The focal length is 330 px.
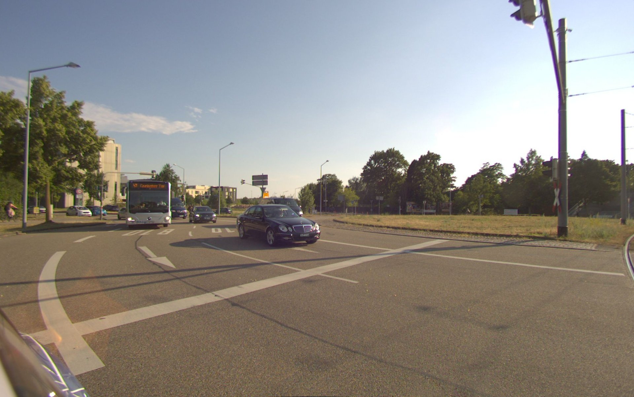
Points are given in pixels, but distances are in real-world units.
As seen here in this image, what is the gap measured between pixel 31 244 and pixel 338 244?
11.3 m

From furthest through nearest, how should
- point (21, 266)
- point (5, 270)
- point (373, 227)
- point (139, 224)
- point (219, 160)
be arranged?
point (219, 160), point (139, 224), point (373, 227), point (21, 266), point (5, 270)

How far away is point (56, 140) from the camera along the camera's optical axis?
2479 cm

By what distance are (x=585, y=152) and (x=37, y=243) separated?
7886 cm

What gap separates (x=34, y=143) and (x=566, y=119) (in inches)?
1224

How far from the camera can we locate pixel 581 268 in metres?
7.51

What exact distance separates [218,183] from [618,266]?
4576 centimetres

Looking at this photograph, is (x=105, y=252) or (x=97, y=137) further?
(x=97, y=137)

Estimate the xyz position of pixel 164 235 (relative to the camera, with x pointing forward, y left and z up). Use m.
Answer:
(15.89, 7.11, -1.77)

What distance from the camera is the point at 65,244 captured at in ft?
39.6

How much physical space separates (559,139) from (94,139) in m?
29.8

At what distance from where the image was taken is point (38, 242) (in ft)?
42.0

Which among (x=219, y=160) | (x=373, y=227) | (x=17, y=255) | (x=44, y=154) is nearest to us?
(x=17, y=255)

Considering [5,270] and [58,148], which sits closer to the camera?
[5,270]

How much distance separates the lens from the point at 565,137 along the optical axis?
13.1 meters

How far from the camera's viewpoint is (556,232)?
14558 mm

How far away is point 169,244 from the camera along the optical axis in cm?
1205

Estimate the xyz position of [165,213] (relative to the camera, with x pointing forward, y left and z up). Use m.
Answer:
(21.25, 9.47, -1.03)

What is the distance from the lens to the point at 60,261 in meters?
8.53

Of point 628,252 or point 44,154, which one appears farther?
point 44,154

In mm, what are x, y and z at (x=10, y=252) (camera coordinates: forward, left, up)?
(10209, 9340, -1647)

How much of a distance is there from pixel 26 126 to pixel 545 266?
26.8m

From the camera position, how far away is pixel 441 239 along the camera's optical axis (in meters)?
13.6
